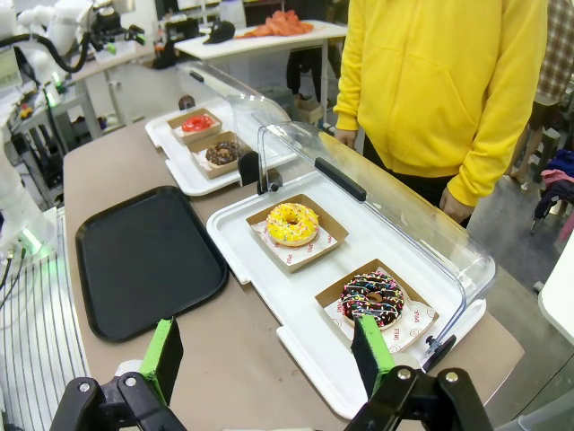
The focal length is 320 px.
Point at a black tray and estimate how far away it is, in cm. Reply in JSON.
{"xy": [150, 262], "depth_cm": 56.5}
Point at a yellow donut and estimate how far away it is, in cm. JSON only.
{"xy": [291, 222], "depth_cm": 58.2}
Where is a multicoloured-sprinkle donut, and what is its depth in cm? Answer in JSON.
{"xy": [373, 294], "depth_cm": 45.0}
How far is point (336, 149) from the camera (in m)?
0.482
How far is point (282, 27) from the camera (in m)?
1.755
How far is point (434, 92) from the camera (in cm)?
57.7
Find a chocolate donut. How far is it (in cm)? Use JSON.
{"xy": [226, 152], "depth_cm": 77.0}
